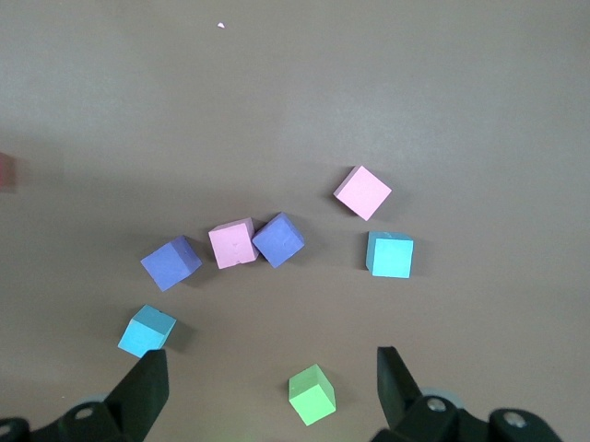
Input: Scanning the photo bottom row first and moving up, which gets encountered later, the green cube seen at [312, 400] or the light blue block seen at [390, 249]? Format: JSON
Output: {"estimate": "the light blue block"}
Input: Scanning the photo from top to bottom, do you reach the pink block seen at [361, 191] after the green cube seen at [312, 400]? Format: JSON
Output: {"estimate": "no"}
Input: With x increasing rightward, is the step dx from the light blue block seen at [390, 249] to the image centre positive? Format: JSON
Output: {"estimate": "no"}
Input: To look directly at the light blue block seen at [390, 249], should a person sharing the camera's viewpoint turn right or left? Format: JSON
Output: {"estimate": "right"}
